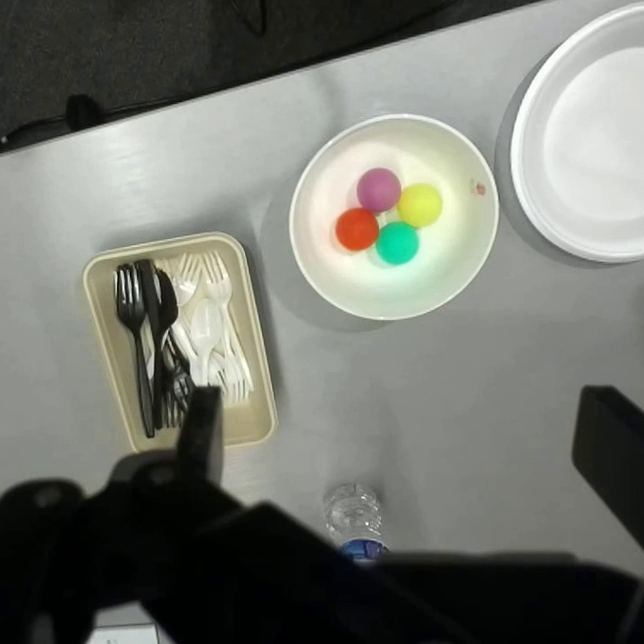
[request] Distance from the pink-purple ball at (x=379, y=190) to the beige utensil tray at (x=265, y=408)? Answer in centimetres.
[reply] Roughly 24.9 centimetres
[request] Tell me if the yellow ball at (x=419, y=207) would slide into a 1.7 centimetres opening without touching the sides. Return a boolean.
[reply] False
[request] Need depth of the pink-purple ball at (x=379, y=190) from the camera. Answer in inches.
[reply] Roughly 23.0 inches
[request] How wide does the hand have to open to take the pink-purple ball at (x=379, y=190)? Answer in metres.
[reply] Roughly 0.039 metres
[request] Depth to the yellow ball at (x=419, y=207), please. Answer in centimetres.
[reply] Roughly 58.6 centimetres
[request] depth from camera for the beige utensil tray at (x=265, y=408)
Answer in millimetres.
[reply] Roughly 679 millimetres
